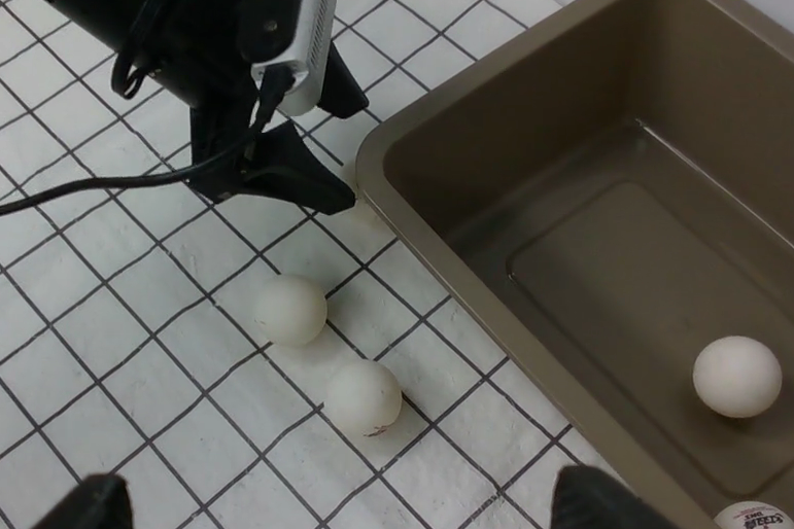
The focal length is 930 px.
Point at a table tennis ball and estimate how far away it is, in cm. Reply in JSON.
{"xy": [737, 369], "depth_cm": 46.1}
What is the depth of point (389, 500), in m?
0.475
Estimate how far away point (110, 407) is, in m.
0.512
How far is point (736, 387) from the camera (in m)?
0.460
